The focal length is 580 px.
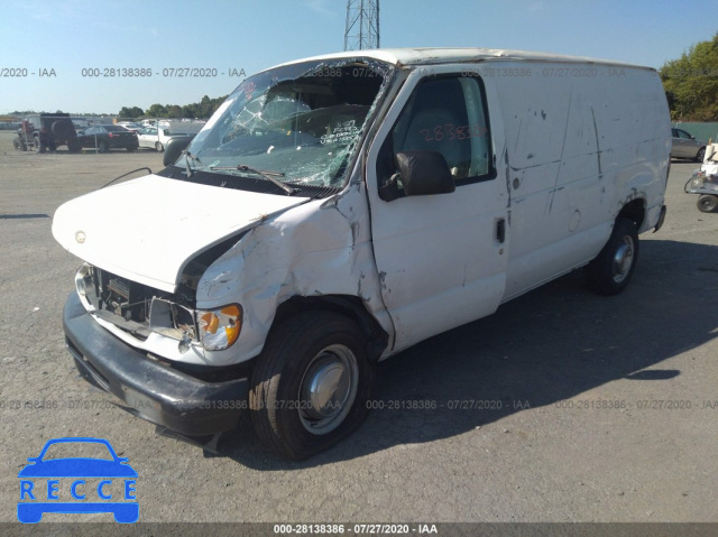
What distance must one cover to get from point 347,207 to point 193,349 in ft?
3.70

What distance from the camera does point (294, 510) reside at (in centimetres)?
294

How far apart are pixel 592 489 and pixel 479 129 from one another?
2.41 m

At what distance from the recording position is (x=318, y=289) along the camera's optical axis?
3178 mm

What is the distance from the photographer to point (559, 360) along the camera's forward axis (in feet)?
15.4

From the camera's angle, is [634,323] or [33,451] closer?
[33,451]

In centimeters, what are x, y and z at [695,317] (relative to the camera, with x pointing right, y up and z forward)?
(327, -48, 561)

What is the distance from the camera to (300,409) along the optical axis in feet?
10.6

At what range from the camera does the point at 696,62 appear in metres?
42.4

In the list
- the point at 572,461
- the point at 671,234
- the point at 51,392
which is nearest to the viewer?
the point at 572,461

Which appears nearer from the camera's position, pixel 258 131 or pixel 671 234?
pixel 258 131

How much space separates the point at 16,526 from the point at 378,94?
10.1ft

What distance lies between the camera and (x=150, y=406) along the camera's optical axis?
2.95 meters

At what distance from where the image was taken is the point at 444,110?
12.7 feet

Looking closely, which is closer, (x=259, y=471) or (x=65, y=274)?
(x=259, y=471)

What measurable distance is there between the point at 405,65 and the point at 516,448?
2.48 metres

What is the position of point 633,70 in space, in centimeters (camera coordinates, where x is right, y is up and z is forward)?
(281, 203, 591)

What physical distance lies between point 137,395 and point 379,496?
4.51 ft

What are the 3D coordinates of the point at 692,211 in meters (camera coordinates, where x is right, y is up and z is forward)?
(6.77, 1.16, 11.70)

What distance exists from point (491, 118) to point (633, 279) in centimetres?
378

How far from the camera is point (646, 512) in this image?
295cm

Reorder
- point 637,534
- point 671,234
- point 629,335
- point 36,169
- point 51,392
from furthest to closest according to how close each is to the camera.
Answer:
1. point 36,169
2. point 671,234
3. point 629,335
4. point 51,392
5. point 637,534

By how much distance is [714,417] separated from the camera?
12.7 feet
